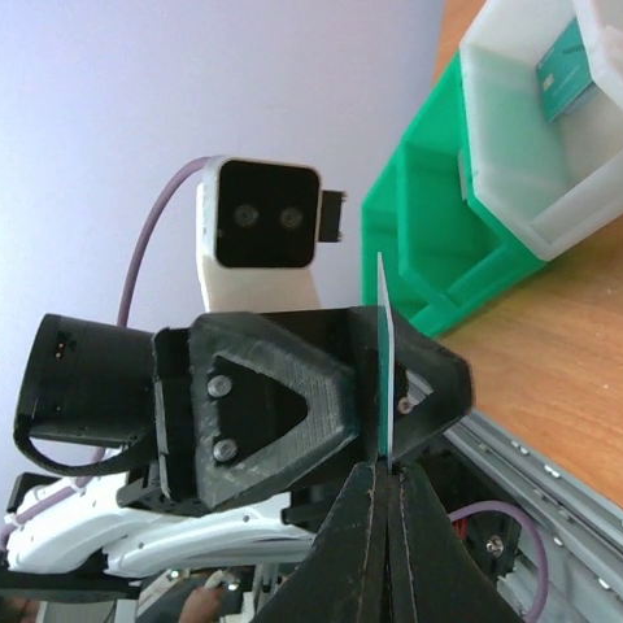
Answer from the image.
**If the camera stays put, does the teal credit card near (562, 72) need to go right or left to end up horizontally centred?
A: left B: right**
A

**Does a forward move of 0.17 metres leave the gripper's fingertips short of the teal credit card near (562, 72)?
A: No B: Yes**
B

